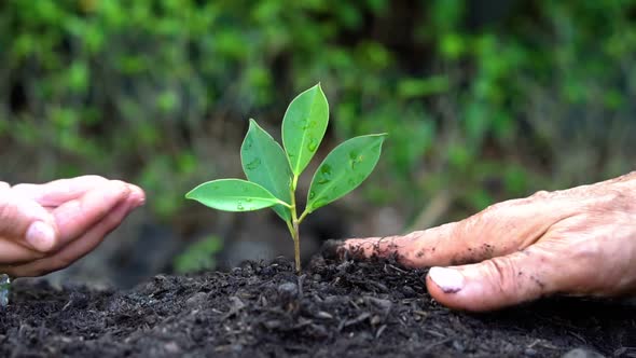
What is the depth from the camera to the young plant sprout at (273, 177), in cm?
50.5
